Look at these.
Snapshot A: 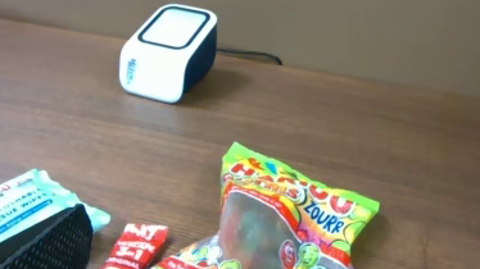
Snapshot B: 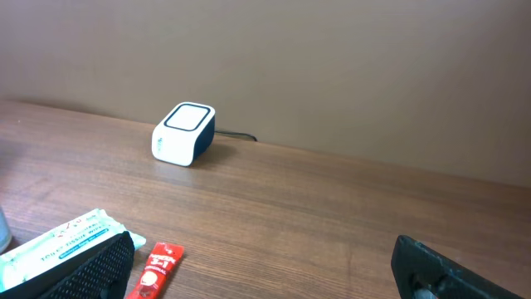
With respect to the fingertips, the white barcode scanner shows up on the left side of the frame.
